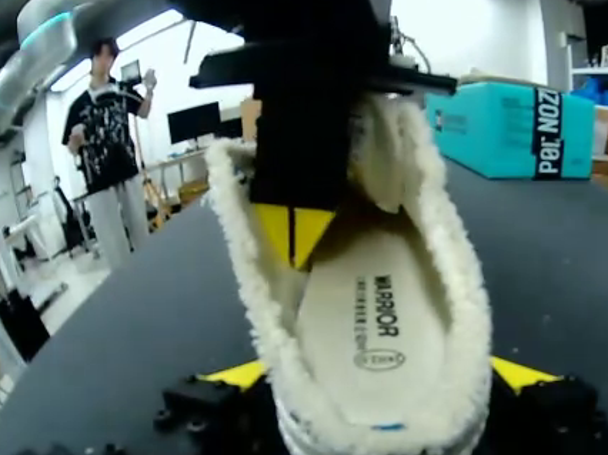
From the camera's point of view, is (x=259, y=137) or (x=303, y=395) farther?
(x=259, y=137)

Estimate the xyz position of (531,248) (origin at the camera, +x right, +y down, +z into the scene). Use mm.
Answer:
(173, 14, 181)

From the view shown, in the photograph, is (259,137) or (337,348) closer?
(337,348)

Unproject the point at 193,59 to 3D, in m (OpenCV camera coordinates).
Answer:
(-1.393, -1.917, 2.919)

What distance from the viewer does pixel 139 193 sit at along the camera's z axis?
1.66m

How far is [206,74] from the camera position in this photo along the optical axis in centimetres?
13.0

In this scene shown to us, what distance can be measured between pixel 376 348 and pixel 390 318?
0.050ft

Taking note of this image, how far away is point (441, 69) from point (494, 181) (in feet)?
10.42

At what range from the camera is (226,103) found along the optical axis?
303.8cm

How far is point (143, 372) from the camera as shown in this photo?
0.14 meters

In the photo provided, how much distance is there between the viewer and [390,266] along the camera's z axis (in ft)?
0.43

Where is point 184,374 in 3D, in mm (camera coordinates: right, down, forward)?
(-67, 74, 136)

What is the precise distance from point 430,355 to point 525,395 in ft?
0.11

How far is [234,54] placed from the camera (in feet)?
0.40

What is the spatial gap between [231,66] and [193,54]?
11.914 feet

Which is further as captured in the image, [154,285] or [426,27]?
[426,27]

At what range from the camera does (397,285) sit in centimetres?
11.8

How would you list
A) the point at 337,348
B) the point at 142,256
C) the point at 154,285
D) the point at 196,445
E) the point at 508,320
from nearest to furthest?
the point at 196,445, the point at 337,348, the point at 508,320, the point at 154,285, the point at 142,256

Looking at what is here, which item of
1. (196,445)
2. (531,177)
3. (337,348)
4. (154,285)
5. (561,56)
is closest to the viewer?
(196,445)

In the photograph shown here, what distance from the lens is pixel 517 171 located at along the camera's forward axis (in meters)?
0.36

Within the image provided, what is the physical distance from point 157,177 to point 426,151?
3548 mm

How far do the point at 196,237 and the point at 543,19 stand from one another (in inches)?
166.69

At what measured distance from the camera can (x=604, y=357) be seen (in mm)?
76
